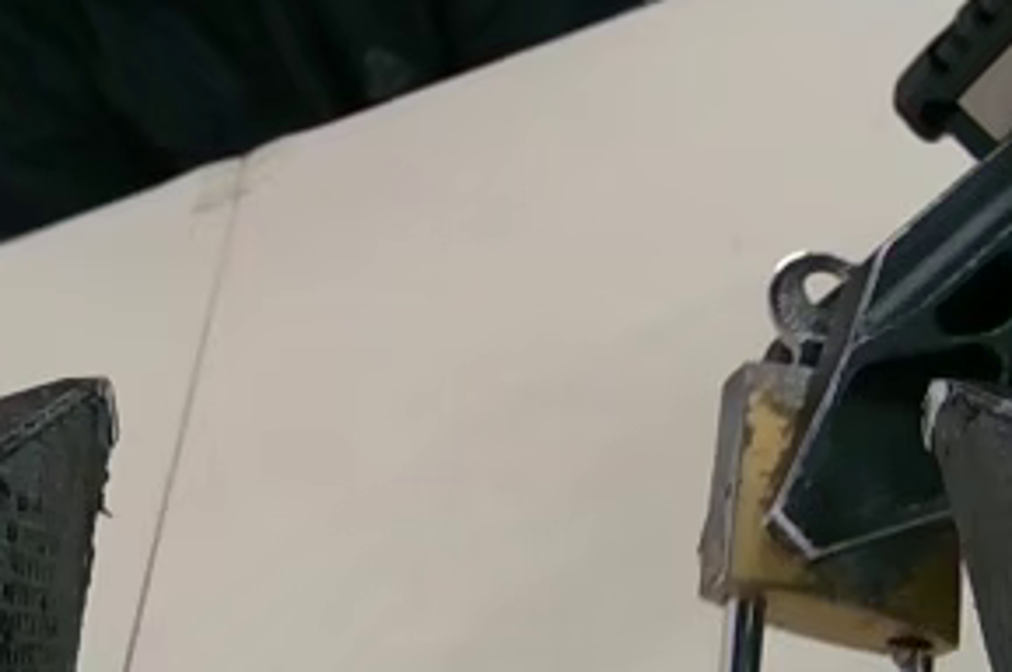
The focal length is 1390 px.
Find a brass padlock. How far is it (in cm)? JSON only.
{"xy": [887, 596], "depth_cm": 11.5}
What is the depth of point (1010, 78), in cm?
15.6
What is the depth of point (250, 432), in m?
0.497
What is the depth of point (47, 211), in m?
0.899
